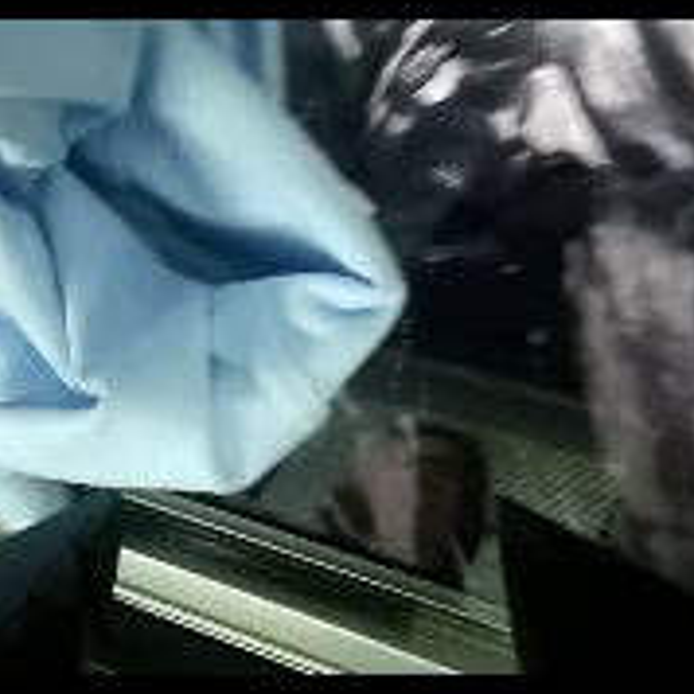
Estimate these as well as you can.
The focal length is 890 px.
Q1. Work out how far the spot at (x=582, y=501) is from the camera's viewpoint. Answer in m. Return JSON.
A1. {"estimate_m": 0.317}

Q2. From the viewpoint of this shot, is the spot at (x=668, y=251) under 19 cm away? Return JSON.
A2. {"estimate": false}

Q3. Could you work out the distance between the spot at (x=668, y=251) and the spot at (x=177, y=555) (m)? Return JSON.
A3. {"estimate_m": 0.268}

